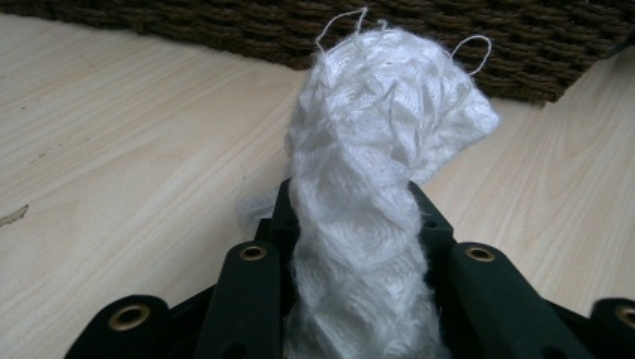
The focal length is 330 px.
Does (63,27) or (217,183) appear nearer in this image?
(217,183)

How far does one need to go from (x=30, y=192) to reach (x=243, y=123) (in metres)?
0.106

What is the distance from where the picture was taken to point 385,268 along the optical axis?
0.066 metres

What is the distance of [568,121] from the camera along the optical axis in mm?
234

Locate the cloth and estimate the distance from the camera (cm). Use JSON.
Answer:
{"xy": [375, 186], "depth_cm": 6.8}

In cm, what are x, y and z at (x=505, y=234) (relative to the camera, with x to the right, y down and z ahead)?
(10.5, 3.0, 18.1)

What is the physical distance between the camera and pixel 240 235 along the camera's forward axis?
0.158m

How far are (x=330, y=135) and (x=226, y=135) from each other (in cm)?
12.2

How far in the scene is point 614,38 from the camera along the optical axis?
0.193m

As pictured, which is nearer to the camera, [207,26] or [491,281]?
[491,281]

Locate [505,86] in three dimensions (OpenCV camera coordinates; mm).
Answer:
(128, -64, 220)

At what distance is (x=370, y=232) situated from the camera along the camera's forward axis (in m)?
0.068

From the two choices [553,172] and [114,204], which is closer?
[114,204]

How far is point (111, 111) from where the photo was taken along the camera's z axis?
178 millimetres

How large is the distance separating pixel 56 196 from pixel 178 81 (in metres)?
0.090

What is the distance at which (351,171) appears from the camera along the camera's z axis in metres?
0.070

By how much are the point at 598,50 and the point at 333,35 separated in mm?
162

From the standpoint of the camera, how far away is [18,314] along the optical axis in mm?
127
